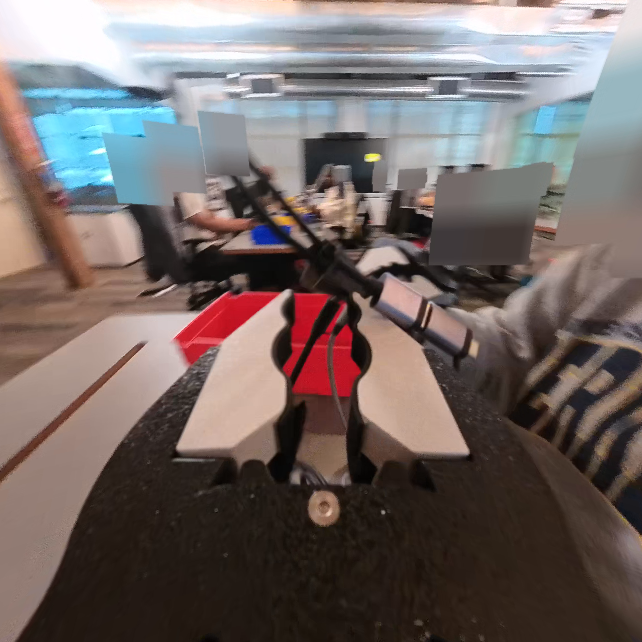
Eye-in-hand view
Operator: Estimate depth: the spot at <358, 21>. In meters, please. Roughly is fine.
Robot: Looking through the camera, the spot at <358, 21> is about 3.4 m away.
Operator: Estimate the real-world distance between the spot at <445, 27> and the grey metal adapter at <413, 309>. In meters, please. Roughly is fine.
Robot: The distance separating the spot at <445, 27> and the grey metal adapter at <413, 309> is roughly 5.4 m.
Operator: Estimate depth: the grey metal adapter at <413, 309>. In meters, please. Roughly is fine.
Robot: The distance from the camera to the grey metal adapter at <413, 309> is 0.1 m.
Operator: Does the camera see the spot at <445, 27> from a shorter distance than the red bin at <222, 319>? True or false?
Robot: false
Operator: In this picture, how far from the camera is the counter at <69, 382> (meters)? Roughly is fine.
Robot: The depth of the counter at <69, 382> is 0.5 m.
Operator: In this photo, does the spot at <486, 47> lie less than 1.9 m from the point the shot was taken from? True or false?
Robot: false
